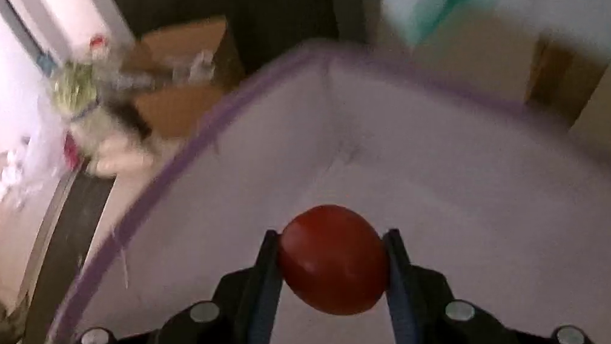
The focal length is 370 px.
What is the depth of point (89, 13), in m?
0.819
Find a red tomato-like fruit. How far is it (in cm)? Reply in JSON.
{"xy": [334, 264], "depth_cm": 10.3}
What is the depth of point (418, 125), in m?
0.240
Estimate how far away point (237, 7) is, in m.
0.847
